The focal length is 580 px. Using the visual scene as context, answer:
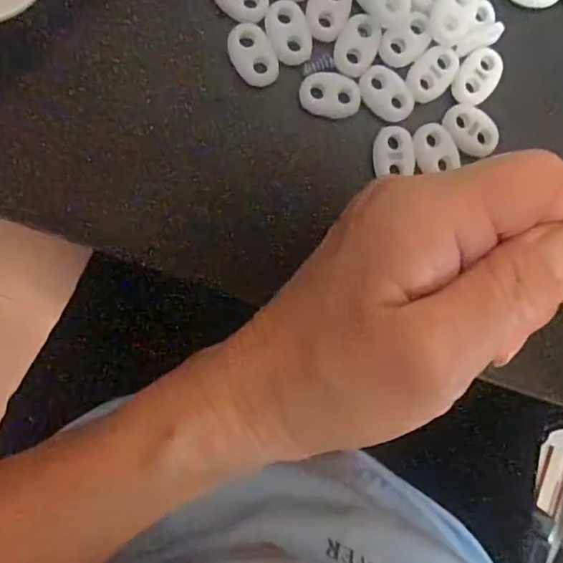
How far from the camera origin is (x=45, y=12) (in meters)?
0.205

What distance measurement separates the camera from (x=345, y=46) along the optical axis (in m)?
0.211

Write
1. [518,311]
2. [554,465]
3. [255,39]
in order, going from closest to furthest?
[518,311]
[255,39]
[554,465]

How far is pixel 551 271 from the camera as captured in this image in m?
0.152

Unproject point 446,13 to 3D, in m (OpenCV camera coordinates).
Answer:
(0.059, -0.097, 0.207)

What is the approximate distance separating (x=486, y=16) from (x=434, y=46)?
24 mm

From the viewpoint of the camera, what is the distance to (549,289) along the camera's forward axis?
0.495ft

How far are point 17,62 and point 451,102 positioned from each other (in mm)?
161

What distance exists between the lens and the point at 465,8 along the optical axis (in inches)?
8.23

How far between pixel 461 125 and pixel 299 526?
190 mm

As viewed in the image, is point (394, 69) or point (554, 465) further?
point (554, 465)

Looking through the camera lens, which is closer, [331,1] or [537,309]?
[537,309]

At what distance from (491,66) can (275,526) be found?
21.6 centimetres

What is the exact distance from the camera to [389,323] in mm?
144

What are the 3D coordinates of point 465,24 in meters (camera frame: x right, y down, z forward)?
(0.067, -0.094, 0.210)

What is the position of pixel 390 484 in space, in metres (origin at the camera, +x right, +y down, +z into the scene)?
(0.064, 0.119, 0.338)

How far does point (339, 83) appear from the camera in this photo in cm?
21.2

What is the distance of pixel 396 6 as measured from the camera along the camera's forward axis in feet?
0.676

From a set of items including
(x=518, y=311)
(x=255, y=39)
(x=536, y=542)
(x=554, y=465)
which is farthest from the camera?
(x=554, y=465)

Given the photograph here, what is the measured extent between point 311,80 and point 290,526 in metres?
0.195

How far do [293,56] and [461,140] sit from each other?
0.070 metres

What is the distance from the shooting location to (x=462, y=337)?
141 millimetres

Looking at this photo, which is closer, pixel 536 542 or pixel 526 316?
pixel 526 316
